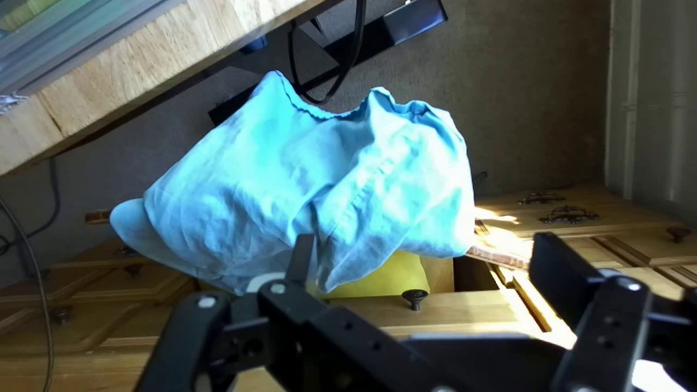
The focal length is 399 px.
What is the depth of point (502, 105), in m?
1.121
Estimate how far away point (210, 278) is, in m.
0.375
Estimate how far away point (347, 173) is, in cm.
32.8
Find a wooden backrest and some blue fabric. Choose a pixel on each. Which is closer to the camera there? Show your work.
Wooden backrest: at (500, 256), depth ~ 60.1 cm
Blue fabric: at (327, 191), depth ~ 33.1 cm
Compare the depths: 33.1 < 60.1
Closer to the camera: blue fabric
